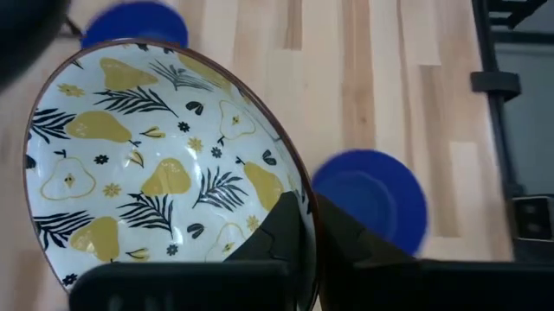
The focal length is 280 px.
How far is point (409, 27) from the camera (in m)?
0.382
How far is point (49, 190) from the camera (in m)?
0.137
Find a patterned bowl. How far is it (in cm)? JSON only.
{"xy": [164, 169], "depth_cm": 14.8}
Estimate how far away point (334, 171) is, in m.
0.315
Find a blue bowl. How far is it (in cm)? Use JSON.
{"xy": [362, 180], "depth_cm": 32.2}
